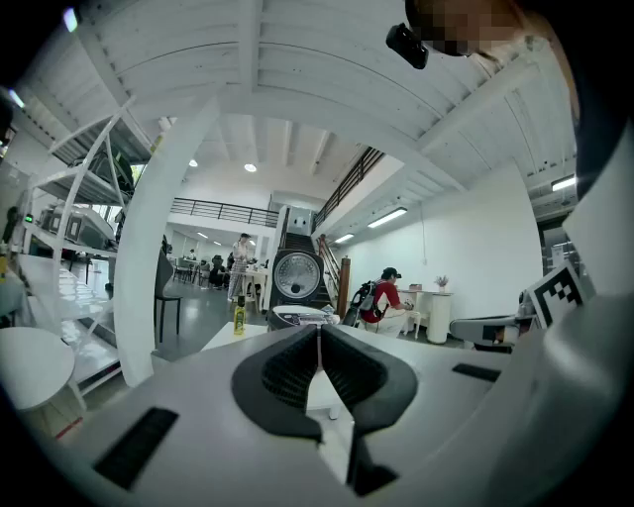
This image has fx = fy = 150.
Give me the depth of the point at (447, 227). Tell me briefly. -> About 6.7 feet from the camera.
Order the point at (216, 195) and the cooker at pixel (295, 315) by distance to the camera: which is closest? Answer in a sentence. -> I'd say the cooker at pixel (295, 315).
Range to the point at (189, 178)? Tell me briefly. -> About 16.0 feet from the camera.
If I'm looking through this camera, how far away is the point at (330, 166)? Tell me briefly. -> 19.5 feet from the camera.
Where along the depth axis is the point at (376, 152), counting from the camera? Tell me briefly. -> About 8.1 feet from the camera.
Is the point at (270, 230) located more distant from the camera compared to the point at (203, 274)? Reply YES or NO. -> YES
Please determine how far apart the cooker at pixel (295, 315) and the point at (447, 227) are. Answer in a sentence. -> The distance is about 9.4 feet.
